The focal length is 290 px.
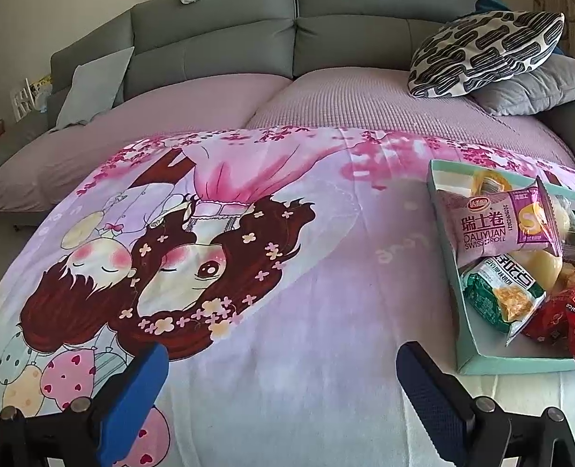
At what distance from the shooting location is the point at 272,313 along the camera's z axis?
0.20m

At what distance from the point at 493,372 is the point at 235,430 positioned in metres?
0.17

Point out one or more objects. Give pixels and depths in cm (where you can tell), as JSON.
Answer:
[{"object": "box", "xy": [517, 358]}, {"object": "grey sofa", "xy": [295, 29], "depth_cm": 87.1}, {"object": "pink pack", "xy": [493, 227], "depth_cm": 16.9}]

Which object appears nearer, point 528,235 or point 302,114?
point 528,235

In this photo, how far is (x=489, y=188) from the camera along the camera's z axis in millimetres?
215

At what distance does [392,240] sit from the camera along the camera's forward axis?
244mm

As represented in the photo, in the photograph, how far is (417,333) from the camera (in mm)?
177

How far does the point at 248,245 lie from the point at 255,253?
1.3 centimetres

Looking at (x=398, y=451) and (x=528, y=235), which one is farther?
(x=528, y=235)

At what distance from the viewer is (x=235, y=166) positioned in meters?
0.36

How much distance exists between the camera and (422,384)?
81 mm

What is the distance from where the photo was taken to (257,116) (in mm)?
567

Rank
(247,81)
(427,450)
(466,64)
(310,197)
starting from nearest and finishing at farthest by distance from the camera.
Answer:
(427,450) → (310,197) → (466,64) → (247,81)

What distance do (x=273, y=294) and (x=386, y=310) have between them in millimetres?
86

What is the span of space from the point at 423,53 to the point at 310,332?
663 mm

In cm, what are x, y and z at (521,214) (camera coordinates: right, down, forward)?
(16.9, -1.9, 15.9)

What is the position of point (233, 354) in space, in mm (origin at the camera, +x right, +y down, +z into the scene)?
(-37, 81, 181)

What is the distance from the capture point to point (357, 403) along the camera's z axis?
5.80 inches
